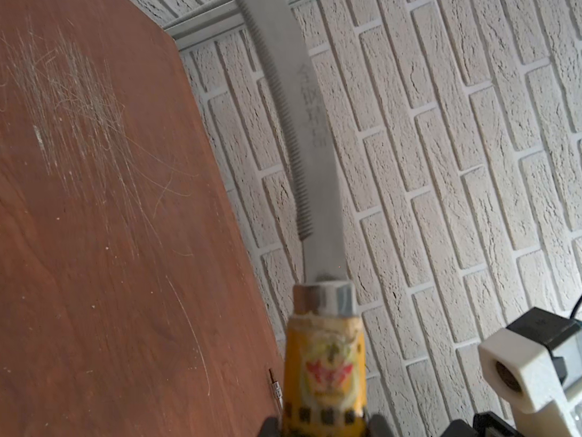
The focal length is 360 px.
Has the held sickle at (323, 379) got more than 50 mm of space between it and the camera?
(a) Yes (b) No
a

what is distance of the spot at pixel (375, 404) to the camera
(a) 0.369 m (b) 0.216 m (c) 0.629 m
c

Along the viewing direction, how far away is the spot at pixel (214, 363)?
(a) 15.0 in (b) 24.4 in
a

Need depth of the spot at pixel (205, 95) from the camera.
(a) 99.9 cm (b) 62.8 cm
b

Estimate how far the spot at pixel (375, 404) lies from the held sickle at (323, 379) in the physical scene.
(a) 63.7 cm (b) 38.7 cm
a

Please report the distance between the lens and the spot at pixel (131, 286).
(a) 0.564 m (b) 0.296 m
b

